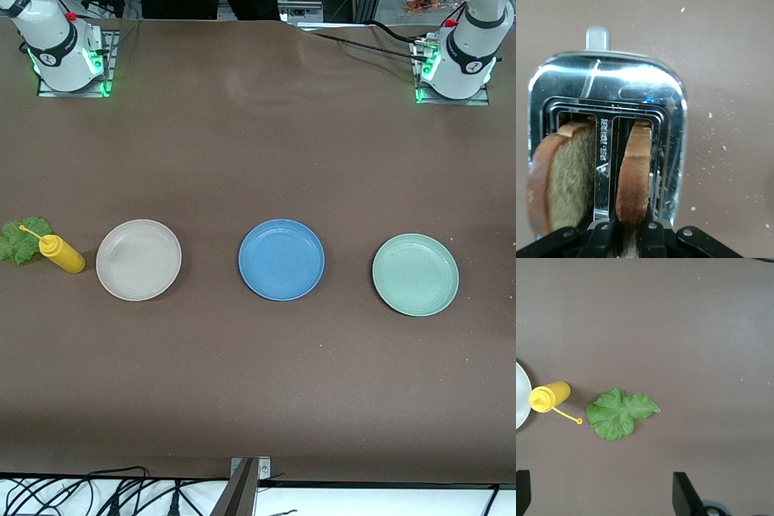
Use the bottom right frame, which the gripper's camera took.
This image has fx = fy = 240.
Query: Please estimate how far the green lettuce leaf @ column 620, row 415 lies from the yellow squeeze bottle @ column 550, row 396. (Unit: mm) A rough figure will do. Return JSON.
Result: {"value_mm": 188}
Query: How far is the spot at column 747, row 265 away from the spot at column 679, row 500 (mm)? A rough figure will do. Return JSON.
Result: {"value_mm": 572}
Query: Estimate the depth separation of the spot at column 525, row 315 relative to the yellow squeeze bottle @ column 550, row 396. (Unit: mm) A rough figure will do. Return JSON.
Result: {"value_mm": 115}
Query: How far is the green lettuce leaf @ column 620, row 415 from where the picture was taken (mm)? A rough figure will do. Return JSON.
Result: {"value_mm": 558}
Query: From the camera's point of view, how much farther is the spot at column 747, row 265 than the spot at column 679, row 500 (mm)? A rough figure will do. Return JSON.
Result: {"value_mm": 422}
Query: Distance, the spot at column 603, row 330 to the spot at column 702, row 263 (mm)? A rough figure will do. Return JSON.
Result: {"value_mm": 260}
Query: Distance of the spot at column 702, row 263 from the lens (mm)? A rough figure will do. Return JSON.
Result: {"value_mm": 546}
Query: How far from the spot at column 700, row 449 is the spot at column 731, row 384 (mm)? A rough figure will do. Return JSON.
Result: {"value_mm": 168}
